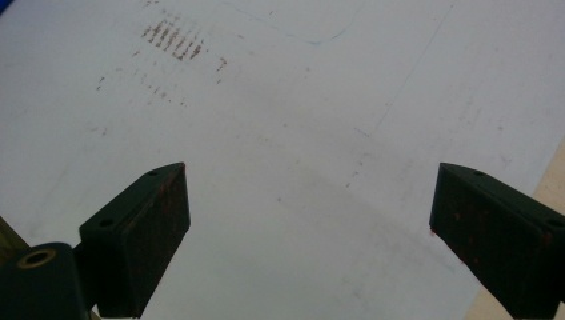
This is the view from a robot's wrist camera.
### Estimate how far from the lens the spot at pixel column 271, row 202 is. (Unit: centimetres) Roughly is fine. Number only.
22

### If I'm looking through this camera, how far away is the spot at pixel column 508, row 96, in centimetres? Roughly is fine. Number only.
21

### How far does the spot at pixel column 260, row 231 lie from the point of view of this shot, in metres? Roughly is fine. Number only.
0.22

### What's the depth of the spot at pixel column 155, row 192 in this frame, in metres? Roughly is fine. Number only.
0.08

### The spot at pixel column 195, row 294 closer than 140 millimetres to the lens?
no

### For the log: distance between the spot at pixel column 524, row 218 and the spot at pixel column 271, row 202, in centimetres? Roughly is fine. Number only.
17

